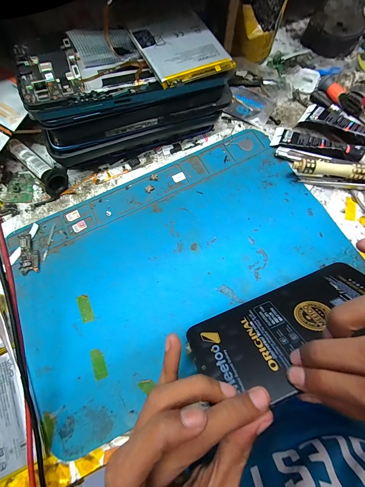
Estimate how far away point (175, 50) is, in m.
0.170
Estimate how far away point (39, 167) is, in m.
0.212
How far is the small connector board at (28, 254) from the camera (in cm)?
20.7
